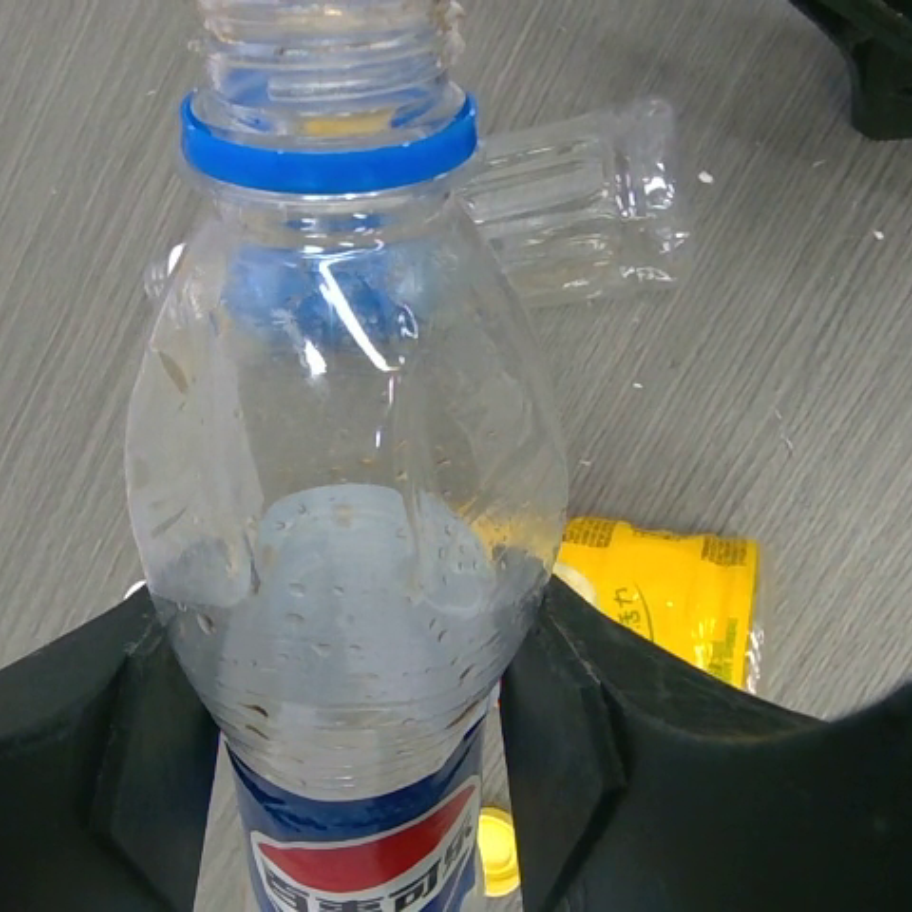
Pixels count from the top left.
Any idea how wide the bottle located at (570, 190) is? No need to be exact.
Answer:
6 cm
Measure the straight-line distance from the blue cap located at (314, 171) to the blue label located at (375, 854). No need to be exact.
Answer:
9 cm
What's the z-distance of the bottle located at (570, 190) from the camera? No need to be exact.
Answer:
27 cm
